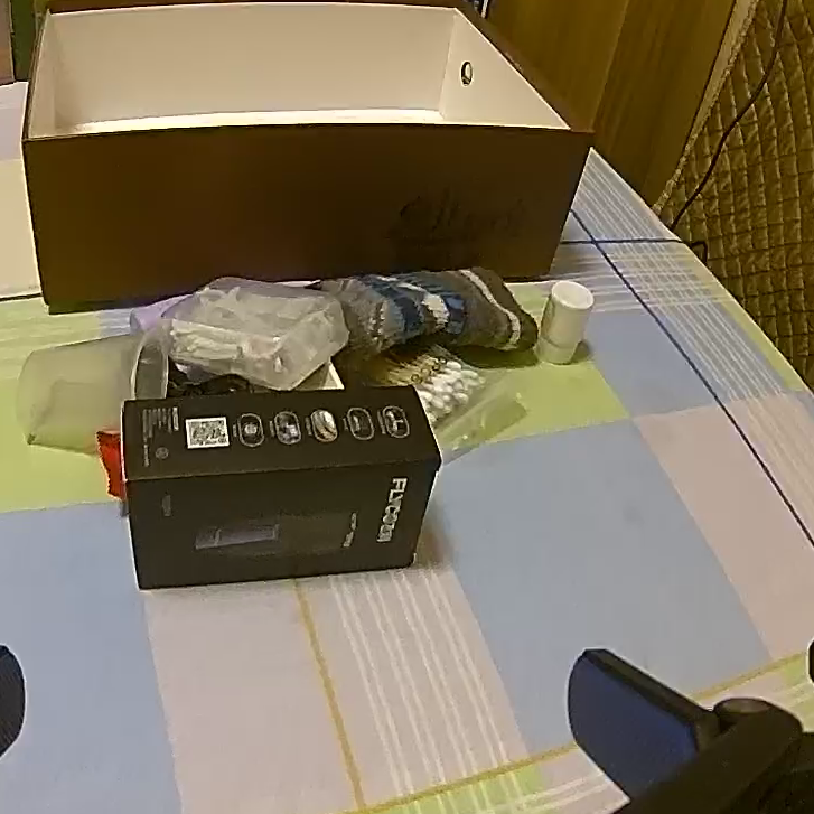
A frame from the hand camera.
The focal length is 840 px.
**Question:** In terms of the image's left and right, which way does the black carton at <240, 487> go to reach the knitted sock at <464, 306>?
**Answer:** right

**Question:** Image-space vertical direction needed to move the large box at <296, 133> onto the black carton at <240, 487>: up or down?
**Answer:** down

**Question:** In this image, would the large box at <296, 133> be right or left of the knitted sock at <464, 306>?
**Answer:** left

